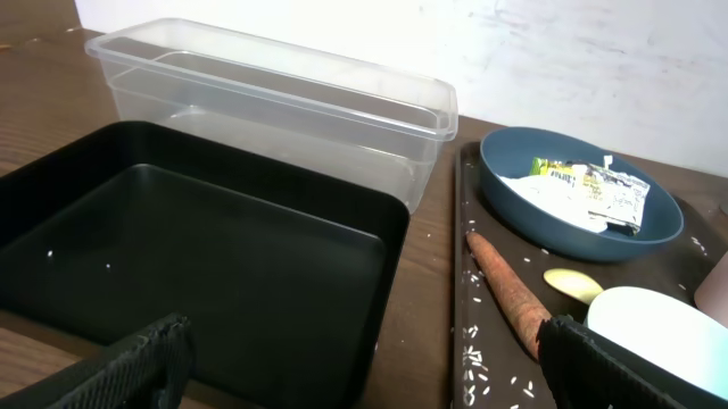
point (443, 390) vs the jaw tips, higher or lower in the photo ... lower
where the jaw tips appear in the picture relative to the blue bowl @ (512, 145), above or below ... below
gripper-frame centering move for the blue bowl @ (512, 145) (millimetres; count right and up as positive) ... (174, -58)
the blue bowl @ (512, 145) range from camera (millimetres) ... 441
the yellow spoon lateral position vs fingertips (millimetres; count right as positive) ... 172
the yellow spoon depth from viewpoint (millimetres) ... 310
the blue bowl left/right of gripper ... right
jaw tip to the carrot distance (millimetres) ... 204
